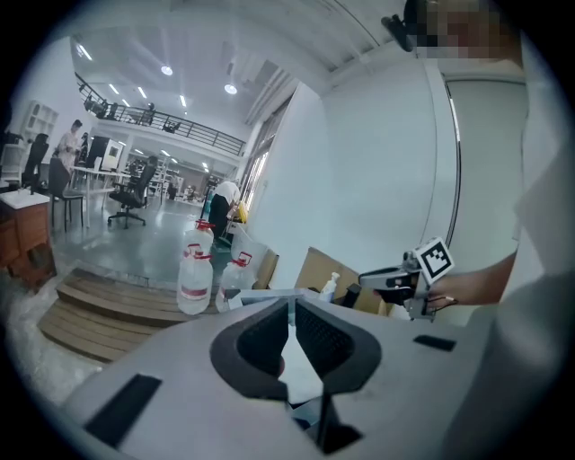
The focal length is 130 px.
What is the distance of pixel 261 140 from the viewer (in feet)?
15.155

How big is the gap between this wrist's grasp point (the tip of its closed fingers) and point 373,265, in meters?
0.623

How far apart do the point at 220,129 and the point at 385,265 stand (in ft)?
24.258

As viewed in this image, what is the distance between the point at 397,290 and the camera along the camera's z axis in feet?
0.737

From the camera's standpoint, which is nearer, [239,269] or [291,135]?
[239,269]

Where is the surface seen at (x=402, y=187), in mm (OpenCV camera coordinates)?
(544, -200, 518)

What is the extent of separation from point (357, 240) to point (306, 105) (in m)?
2.050

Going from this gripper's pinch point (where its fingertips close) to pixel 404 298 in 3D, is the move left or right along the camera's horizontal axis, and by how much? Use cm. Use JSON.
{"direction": "right", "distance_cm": 23.5}

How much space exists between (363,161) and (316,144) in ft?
2.052

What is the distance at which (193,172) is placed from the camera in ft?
17.309

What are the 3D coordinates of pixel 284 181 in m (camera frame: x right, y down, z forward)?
(-0.045, -0.553, 1.534)

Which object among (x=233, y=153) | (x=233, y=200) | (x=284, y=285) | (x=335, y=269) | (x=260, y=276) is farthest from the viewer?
(x=233, y=153)

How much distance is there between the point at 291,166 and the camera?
147.3 centimetres

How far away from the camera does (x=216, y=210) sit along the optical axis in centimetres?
206.7

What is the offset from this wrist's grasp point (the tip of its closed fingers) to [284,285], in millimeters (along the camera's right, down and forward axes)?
(-41, 425, 1000)

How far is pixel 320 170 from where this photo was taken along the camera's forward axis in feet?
3.447

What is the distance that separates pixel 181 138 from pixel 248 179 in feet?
13.187

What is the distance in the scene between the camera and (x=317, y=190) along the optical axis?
103.0 cm

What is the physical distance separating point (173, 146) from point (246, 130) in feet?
11.257

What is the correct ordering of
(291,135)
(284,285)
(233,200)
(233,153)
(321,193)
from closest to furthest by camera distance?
(321,193) < (284,285) < (291,135) < (233,200) < (233,153)

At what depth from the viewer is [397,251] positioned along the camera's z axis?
497 millimetres

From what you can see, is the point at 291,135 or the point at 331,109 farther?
the point at 291,135

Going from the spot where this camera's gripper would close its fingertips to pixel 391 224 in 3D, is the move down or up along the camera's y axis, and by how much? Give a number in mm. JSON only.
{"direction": "up", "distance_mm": 77}

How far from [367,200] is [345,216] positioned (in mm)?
158

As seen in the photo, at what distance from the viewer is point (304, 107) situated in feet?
5.283

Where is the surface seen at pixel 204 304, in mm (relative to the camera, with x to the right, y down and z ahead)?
(-690, 618, 933)

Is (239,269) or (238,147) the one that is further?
(238,147)
